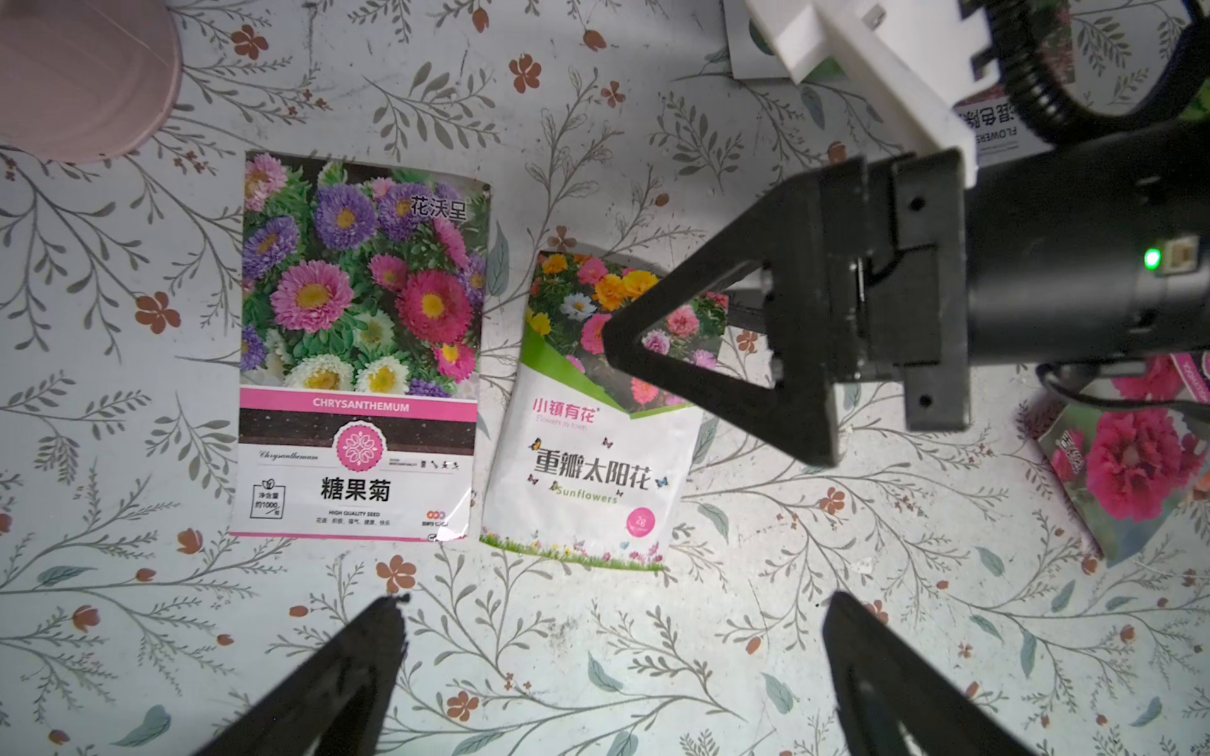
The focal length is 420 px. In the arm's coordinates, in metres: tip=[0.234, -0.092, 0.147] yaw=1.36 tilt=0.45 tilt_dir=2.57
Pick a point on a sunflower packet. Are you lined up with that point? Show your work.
Sunflower packet: pixel (590, 470)
Spot straight below the gripper: (562, 464)
Offset right in the image ≈ 0.015 m
Offset up in the image ≈ -0.004 m
Image right, in the arm's axes = (cos(yaw), sin(yaw)) = (cos(1.36), sin(1.36)) = (0.209, 0.978)
Image up, in the arm's axes = (-sin(yaw), cos(yaw)) = (-0.978, 0.209)
Move = offset right × image right + offset up × image up = 0.015 × (0.209, 0.978) + (-0.004) × (-0.978, 0.209) = (0.007, 0.014) m
Goal = tip + move = (0.234, -0.092) + (0.007, 0.014) = (0.241, -0.078) m
Distance to move = √(0.007² + 0.014²) = 0.016 m
Lined up (within 0.02 m)? 0.016 < 0.02, so yes
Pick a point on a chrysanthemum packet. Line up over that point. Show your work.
Chrysanthemum packet: pixel (357, 366)
Spot straight below the gripper: (562, 464)
Offset right in the image ≈ -0.103 m
Offset up in the image ≈ 0.050 m
Image right, in the arm's axes = (cos(yaw), sin(yaw)) = (cos(1.36), sin(1.36)) = (0.209, 0.978)
Image up, in the arm's axes = (-sin(yaw), cos(yaw)) = (-0.978, 0.209)
Move = offset right × image right + offset up × image up = -0.103 × (0.209, 0.978) + 0.050 × (-0.978, 0.209) = (-0.070, -0.090) m
Goal = tip + move = (0.234, -0.092) + (-0.070, -0.090) = (0.164, -0.182) m
Distance to move = √((-0.070)² + (-0.090)²) = 0.114 m
Lined up before the move (within 0.02 m)? 0.114 ≥ 0.02, so no
